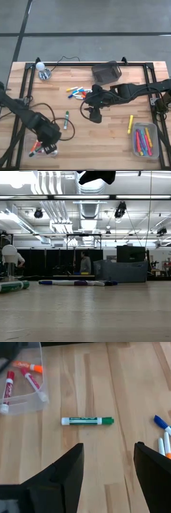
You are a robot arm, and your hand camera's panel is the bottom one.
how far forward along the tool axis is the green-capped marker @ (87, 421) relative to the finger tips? 24.9 centimetres.
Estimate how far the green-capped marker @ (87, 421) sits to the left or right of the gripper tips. 3.2 centimetres left.
